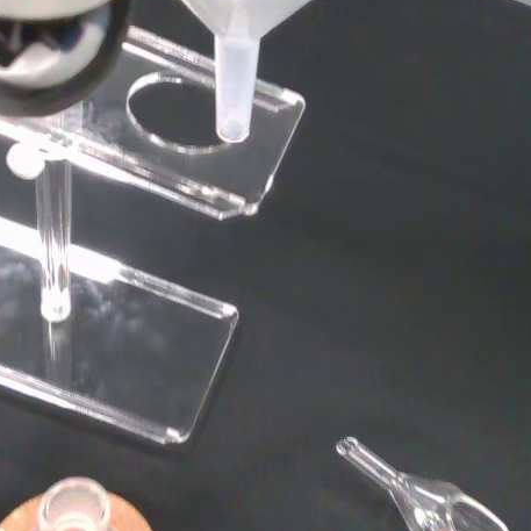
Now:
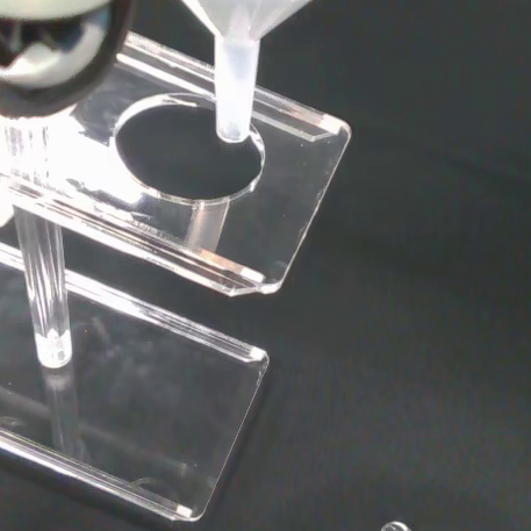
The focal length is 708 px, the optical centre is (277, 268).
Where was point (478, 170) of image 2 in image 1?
[415, 160]
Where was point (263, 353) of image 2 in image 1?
[233, 309]
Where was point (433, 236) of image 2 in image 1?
[378, 215]
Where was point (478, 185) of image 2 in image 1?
[415, 173]
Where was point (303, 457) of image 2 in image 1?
[271, 392]
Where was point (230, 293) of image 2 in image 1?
[219, 217]
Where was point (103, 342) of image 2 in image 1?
[97, 299]
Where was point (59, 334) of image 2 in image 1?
[61, 289]
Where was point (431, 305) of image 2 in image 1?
[377, 270]
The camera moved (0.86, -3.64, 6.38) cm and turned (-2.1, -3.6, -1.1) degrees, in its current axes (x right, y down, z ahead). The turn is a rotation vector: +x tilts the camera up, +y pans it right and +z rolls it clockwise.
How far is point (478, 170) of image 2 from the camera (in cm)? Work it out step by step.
In image 1: (415, 160)
Lens distortion: small
Corrected for the turn = (415, 160) rotated by (2.1, 3.6, 1.1) degrees = (465, 135)
Parallax in y = 135 − 170 = -35 px
Pixels from centre = 135 − 268 = -133 px
Depth = (focal length × move down − pixels from centre × move ahead) / parallax = (708 × (-3.64) − (-133) × 6.38) / (-35) = (-2577.12 − (-848.54)) / (-35) = -1728.58 / (-35) = 49.4 cm
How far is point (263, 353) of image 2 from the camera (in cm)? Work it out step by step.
In image 1: (233, 309)
Lens distortion: small
Corrected for the turn = (233, 309) rotated by (2.1, 3.6, 1.1) degrees = (277, 283)
Parallax in y = 283 − 353 = -70 px
Pixels from centre = 283 − 268 = 15 px
Depth = (focal length × move down − pixels from centre × move ahead) / parallax = (708 × (-3.64) − 15 × 6.38) / (-70) = (-2577.12 − 95.7) / (-70) = -2672.82 / (-70) = 38.2 cm
